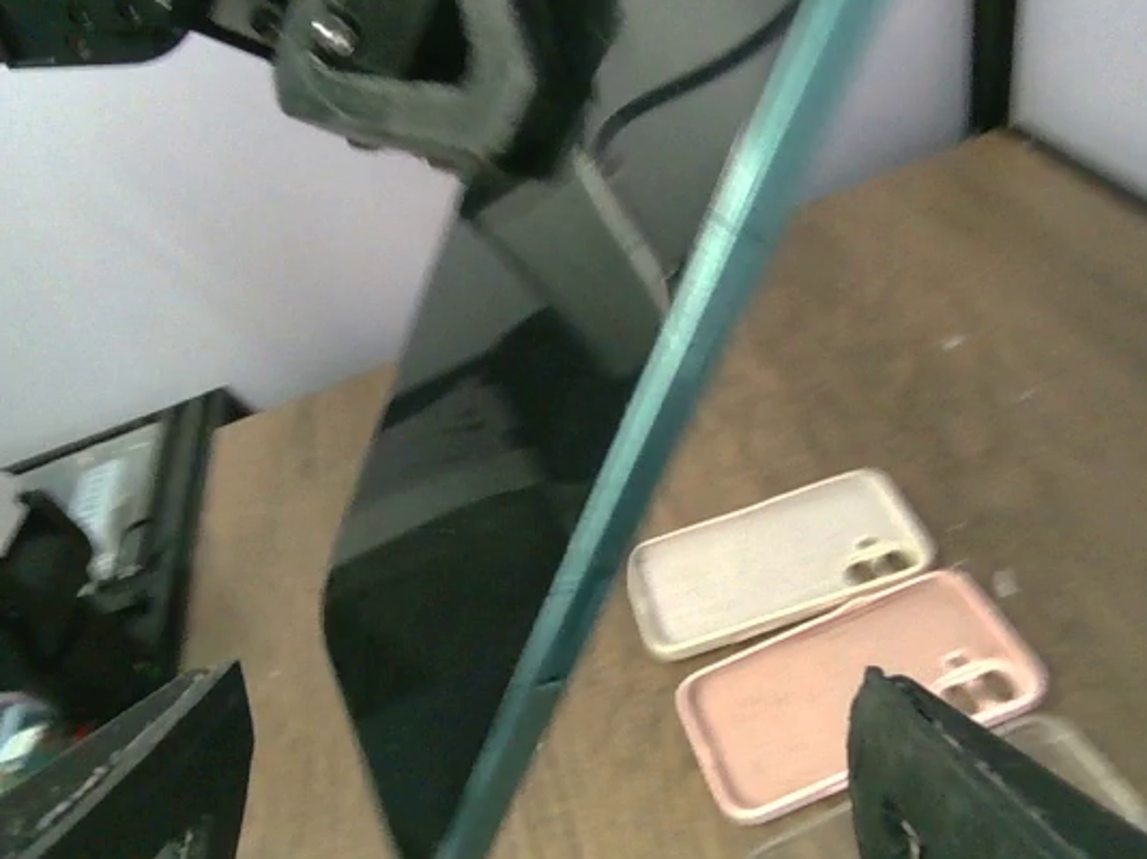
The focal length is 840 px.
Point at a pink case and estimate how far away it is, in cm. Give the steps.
Location: (765, 714)
Opposite edges: (697, 759), (1011, 626)
Apparent size = √((1011 − 697)² + (759 − 626)²) = 341 px
Actual size ≈ 15.9 cm
Depth = focal length × actual size / apparent size = 840 × 15.9 / 341 = 39.2 cm
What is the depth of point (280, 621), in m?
0.540
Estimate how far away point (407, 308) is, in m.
0.758
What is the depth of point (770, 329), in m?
0.600
